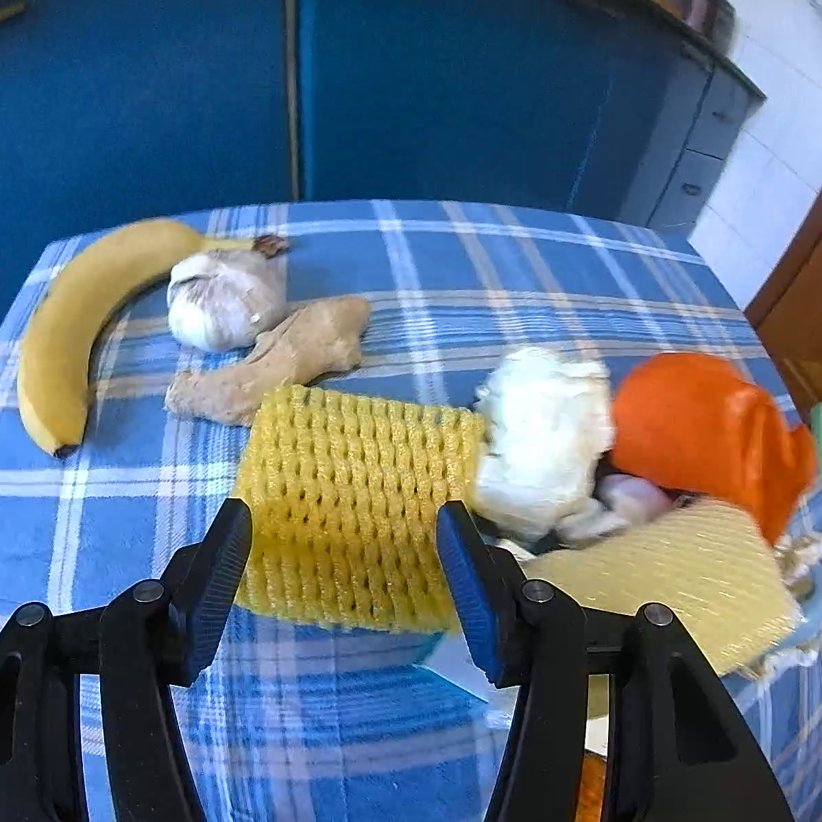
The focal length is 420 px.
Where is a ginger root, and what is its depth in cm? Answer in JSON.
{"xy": [317, 341], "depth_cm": 16.6}
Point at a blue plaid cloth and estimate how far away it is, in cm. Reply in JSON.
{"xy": [301, 721], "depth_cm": 10.6}
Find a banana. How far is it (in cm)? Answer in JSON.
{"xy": [138, 254], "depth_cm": 19.1}
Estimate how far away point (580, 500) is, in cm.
12.0
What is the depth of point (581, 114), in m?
0.43
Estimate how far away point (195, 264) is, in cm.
16.7
